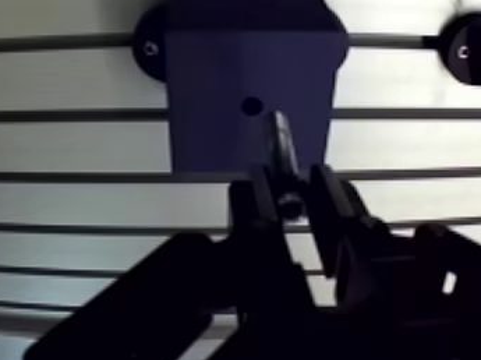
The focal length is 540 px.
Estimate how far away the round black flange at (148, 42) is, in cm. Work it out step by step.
Real span ≈ 3.5 cm
Edge pixels: (148, 74), (149, 10)
Span in the image = √((149 - 148)² + (74 - 10)²) = 64 px
Depth = focal length × real span / span in the image = 540 × 3.5 / 64 = 29.5 cm
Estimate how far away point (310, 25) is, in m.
0.220
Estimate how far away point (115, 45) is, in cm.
29.9
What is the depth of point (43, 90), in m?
0.315
